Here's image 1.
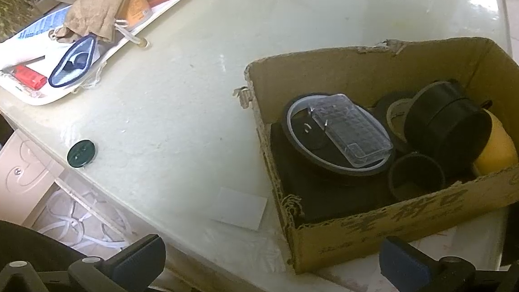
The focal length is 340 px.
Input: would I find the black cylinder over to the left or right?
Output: right
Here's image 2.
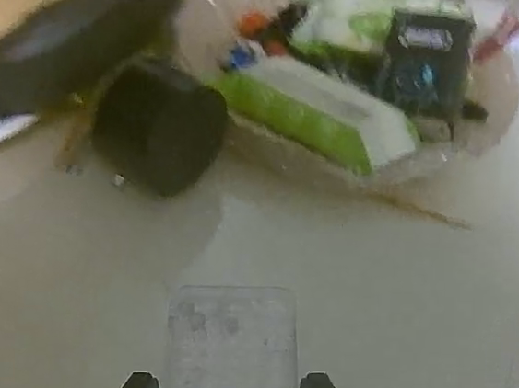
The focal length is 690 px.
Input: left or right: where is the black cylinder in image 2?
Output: left
